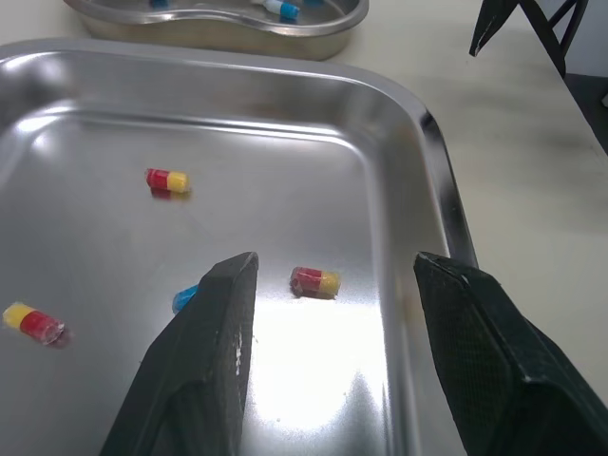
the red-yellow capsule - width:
0.4 in
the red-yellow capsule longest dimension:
0.7 in
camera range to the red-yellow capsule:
5.4 in
